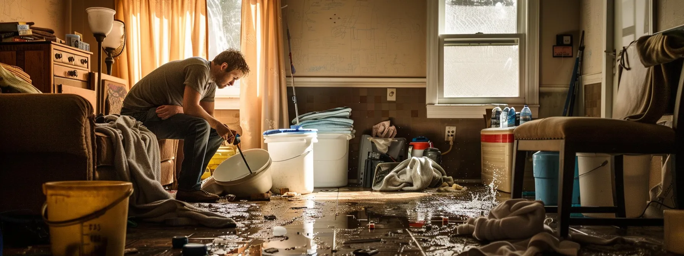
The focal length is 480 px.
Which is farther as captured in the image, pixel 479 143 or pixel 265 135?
pixel 479 143

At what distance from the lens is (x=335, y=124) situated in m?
3.94

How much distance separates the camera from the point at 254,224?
6.68ft

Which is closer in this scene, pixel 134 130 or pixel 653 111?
pixel 653 111

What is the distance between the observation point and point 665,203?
215 cm

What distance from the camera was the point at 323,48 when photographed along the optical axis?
4.19 m

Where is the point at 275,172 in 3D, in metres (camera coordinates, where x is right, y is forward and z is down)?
(-0.46, 3.34, 0.31)

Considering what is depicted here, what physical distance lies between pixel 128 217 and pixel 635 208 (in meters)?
2.27

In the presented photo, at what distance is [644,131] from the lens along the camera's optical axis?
1691 millimetres

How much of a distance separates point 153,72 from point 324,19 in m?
1.70

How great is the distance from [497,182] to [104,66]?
3.39 m

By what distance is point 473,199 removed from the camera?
2.94m

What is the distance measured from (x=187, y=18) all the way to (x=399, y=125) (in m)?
2.04

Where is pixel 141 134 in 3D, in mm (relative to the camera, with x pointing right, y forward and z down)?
(-1037, 2465, 33)

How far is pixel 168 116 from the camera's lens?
2.83 meters

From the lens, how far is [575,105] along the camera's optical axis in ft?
13.5

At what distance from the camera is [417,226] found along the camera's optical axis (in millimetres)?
1940

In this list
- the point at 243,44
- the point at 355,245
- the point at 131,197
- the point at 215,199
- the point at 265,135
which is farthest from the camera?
the point at 243,44

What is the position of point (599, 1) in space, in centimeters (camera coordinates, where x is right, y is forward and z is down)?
(204, 378, -100)

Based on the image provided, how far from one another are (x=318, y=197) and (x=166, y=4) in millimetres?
2244

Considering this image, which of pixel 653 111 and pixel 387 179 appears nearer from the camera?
pixel 653 111

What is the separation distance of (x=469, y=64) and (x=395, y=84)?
688mm

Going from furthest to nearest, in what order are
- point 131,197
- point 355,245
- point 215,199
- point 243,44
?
point 243,44 → point 215,199 → point 131,197 → point 355,245
